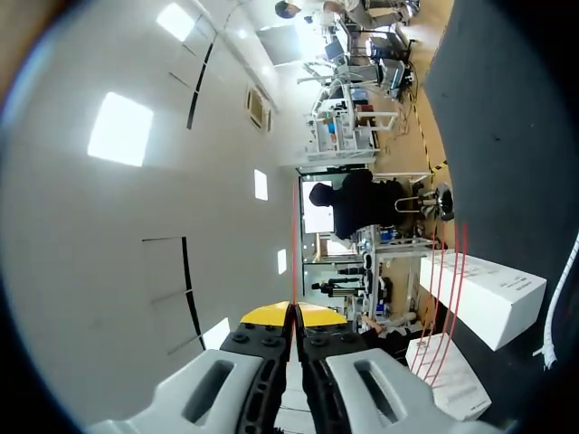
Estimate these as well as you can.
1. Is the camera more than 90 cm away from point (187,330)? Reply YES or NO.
YES
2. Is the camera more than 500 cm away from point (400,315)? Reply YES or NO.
NO
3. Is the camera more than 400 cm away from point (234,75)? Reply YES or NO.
NO
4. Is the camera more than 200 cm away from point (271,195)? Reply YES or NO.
YES
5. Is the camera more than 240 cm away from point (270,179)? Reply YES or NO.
YES
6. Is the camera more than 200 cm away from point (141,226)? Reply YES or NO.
NO
